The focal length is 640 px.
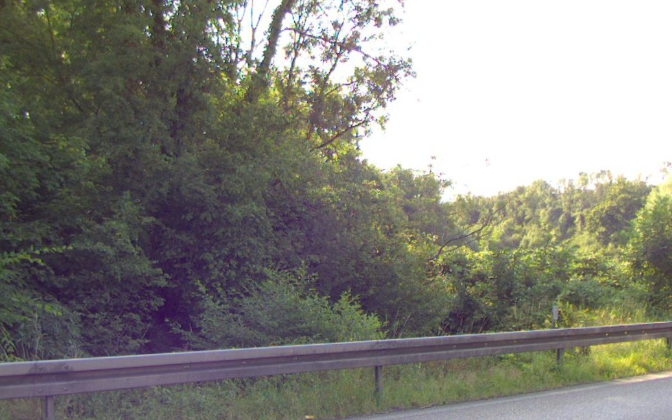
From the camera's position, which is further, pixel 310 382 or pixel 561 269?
pixel 561 269

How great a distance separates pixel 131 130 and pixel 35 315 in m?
6.31

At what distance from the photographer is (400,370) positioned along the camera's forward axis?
887 cm

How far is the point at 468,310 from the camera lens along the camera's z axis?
22.4 m

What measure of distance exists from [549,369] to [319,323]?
14.0ft

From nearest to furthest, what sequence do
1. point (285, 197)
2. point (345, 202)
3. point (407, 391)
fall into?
point (407, 391) → point (345, 202) → point (285, 197)

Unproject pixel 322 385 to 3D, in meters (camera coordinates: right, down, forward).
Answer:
(-0.17, 2.05, 7.62)

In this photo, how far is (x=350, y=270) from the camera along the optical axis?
18132 mm

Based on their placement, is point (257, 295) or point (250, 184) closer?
point (257, 295)

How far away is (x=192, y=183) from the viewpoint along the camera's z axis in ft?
44.3

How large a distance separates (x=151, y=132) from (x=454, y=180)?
45.3 feet

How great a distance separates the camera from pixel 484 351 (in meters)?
10.3

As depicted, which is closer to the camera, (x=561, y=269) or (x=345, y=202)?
(x=345, y=202)

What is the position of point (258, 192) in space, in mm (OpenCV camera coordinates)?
(-2208, -484, 18173)

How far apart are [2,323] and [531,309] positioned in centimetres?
1537

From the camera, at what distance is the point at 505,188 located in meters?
25.5

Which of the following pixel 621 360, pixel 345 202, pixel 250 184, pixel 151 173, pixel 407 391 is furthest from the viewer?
pixel 345 202

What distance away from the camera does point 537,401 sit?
7.89 metres

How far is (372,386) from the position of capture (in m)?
7.85

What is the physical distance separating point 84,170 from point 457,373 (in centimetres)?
852

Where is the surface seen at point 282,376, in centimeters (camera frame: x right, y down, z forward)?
(-68, 202, 788)

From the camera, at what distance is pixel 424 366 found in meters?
9.10

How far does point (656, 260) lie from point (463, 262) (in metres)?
9.27
